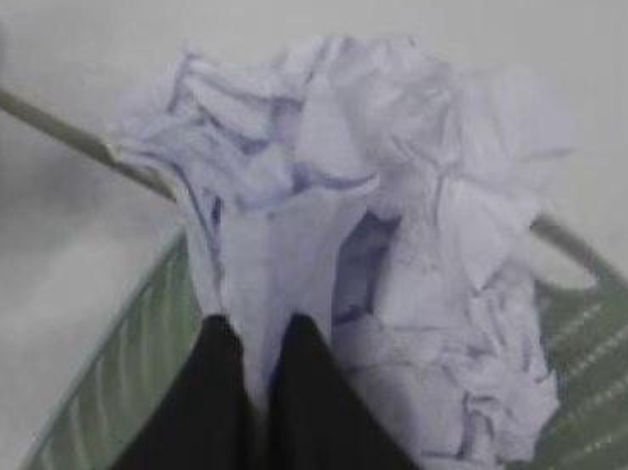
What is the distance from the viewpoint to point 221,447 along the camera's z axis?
0.085 meters

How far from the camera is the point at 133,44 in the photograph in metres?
0.370

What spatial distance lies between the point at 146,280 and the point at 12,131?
14.6 centimetres

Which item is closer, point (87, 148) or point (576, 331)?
point (576, 331)

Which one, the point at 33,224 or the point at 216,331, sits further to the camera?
the point at 33,224

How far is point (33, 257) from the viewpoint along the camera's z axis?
303mm

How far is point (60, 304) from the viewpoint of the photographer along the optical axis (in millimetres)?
295

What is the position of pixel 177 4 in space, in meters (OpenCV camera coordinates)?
(-0.065, -0.111, 0.389)

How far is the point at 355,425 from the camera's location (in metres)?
0.089

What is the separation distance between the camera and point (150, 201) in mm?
326

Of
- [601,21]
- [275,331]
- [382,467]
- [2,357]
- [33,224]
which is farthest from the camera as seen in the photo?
[601,21]

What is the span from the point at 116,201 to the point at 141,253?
2.6cm

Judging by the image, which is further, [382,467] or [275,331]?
[275,331]

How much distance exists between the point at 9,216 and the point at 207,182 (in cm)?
21.3

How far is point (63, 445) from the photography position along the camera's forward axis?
205 mm

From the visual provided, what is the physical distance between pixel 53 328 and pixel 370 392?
0.186 meters

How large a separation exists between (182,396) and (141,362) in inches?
5.75

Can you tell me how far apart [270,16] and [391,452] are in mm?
339

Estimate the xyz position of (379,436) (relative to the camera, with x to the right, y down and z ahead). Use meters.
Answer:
(0.007, 0.020, 0.088)

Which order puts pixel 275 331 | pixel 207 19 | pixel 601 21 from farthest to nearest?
pixel 601 21 → pixel 207 19 → pixel 275 331

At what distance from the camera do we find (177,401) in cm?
9.3

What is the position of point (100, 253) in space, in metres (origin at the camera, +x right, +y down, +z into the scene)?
(-0.080, 0.007, 0.310)

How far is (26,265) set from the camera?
0.301 metres
